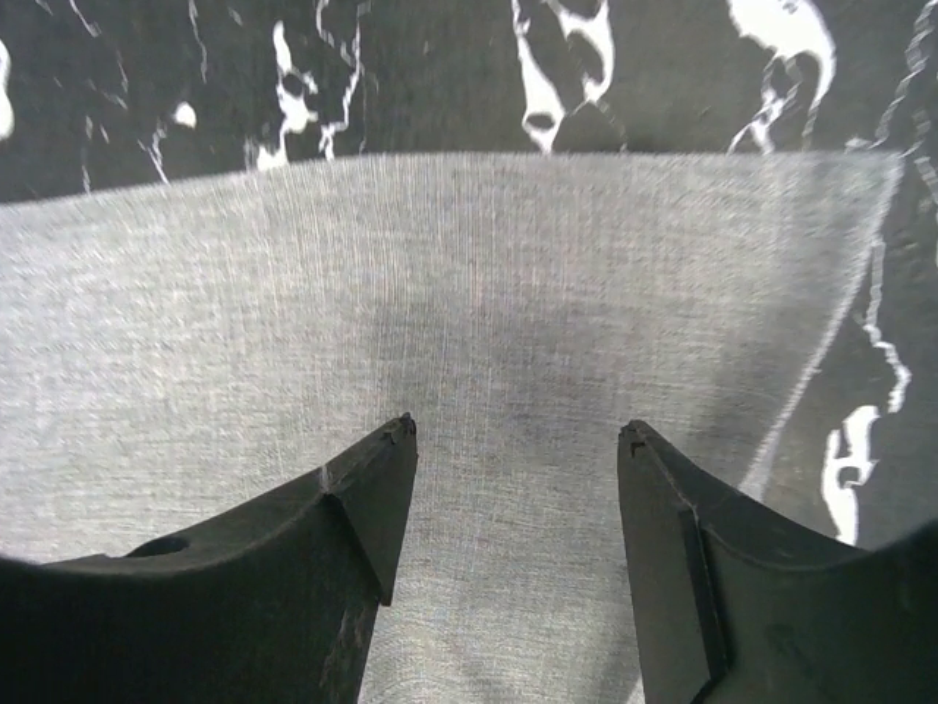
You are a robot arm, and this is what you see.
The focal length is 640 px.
The gripper tips — how far from the cloth at (183, 330)? Give it in mm. Leave out the unit.
Answer: 107
